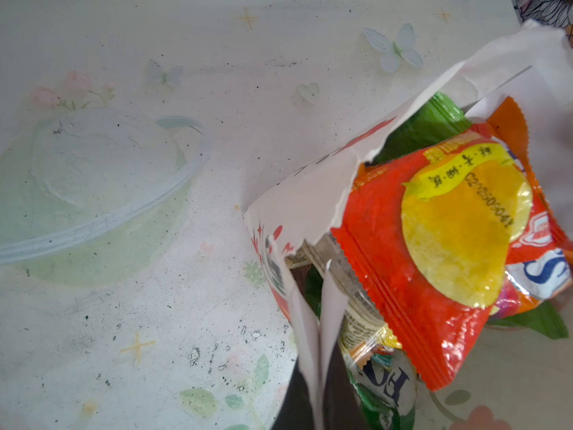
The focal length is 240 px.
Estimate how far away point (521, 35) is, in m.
0.115
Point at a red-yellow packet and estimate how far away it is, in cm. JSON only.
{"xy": [449, 238], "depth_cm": 9.6}
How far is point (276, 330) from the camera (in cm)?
30.6
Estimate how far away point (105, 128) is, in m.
0.291
